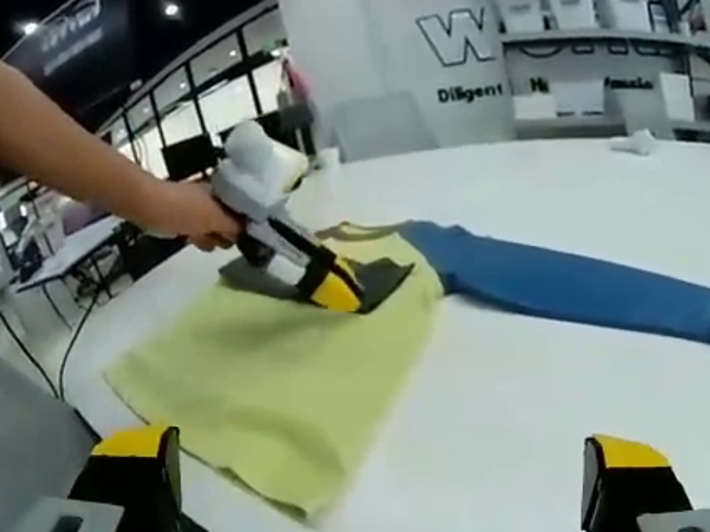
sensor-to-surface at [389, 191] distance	0.77 m
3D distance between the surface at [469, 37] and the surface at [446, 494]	2.88 m
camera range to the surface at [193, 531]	0.17 m
